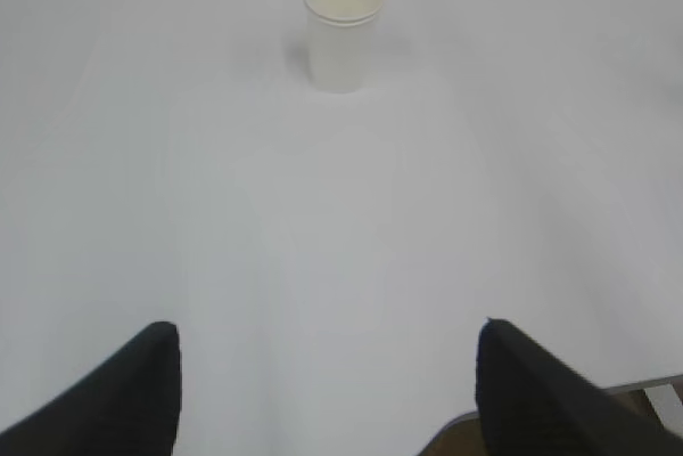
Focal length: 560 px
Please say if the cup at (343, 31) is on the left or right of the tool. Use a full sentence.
Relative to the end effector, the cup at (343, 31) falls on the right.
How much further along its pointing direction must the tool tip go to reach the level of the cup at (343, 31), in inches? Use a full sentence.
The fingertips would draw level with the cup at (343, 31) after a forward move of 15.7 inches.
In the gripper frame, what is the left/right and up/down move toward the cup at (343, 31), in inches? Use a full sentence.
To line the gripper up with the cup at (343, 31) in its own frame, it should move 0.6 inches right and 2.0 inches up.
